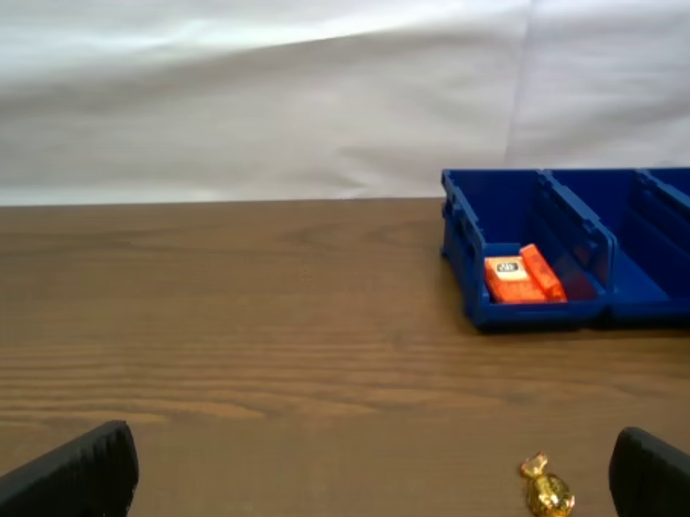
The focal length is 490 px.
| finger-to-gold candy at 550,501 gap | 206 millimetres. |
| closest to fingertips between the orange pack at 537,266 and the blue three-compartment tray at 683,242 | The orange pack. |
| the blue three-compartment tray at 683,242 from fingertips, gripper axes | Right by 249 millimetres / down by 86 millimetres / forward by 327 millimetres. |
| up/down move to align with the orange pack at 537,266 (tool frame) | Down by 100 millimetres. |
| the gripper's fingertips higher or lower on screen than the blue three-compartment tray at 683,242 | Lower. |
